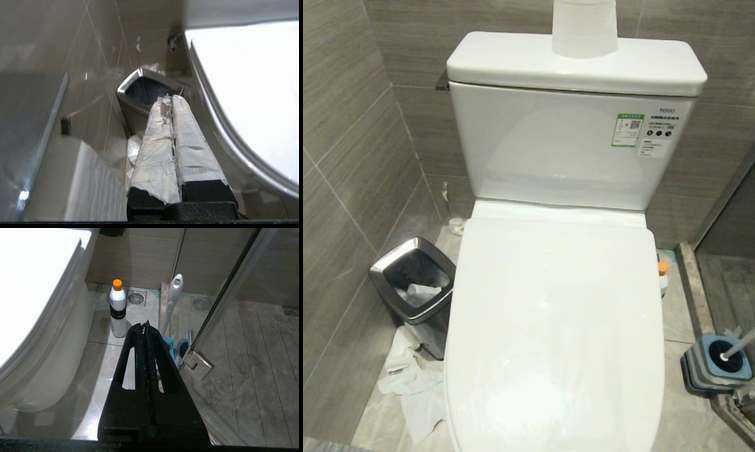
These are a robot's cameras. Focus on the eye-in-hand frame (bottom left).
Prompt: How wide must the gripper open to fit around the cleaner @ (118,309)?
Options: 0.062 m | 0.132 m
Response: 0.062 m

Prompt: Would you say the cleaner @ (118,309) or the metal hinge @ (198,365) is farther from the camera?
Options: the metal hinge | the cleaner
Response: the cleaner

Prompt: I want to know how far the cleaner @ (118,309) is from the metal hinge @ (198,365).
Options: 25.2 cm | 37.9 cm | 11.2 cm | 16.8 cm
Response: 37.9 cm

